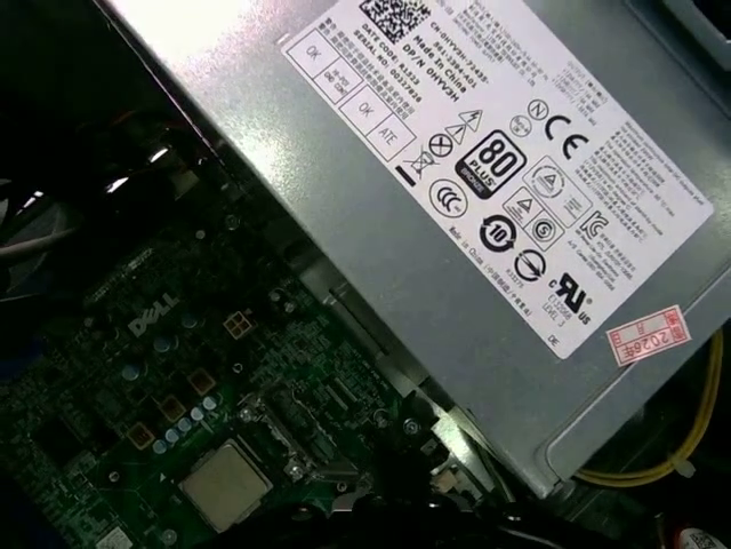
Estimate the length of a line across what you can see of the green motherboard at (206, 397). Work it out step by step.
Physical span ≈ 15.8 cm
Edges: (57, 527), (316, 302)
Span in pixels = √((316 - 57)² + (527 - 302)²) = 343 px
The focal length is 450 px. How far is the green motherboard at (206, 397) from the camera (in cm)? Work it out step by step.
Distance = focal length × physical span / span in pixels = 450 × 15.8 / 343 = 20.7 cm
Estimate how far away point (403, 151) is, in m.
0.08
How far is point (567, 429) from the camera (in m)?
0.08
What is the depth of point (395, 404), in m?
0.22
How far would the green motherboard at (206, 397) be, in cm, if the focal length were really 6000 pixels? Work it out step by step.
Distance = focal length × physical span / span in pixels = 6000 × 15.8 / 343 = 276.4 cm
